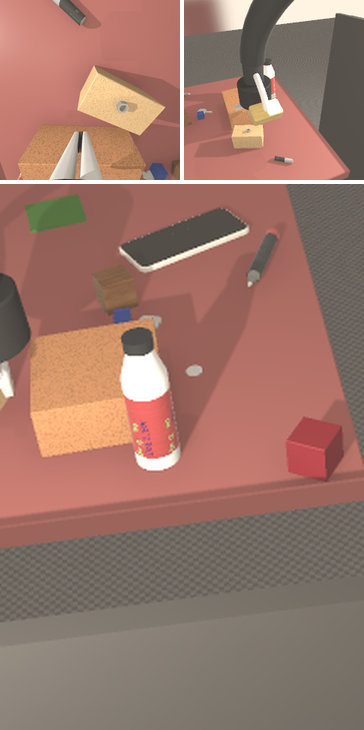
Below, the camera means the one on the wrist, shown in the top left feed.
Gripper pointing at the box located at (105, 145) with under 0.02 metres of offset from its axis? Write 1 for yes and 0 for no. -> 0
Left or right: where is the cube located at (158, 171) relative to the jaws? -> right
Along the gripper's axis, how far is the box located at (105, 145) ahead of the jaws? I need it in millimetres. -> about 9 millimetres
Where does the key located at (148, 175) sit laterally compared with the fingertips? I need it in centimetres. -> right 13.5 centimetres
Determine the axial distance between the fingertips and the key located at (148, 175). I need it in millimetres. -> about 49 millimetres
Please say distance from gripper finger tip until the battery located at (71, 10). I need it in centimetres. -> about 12.8 centimetres
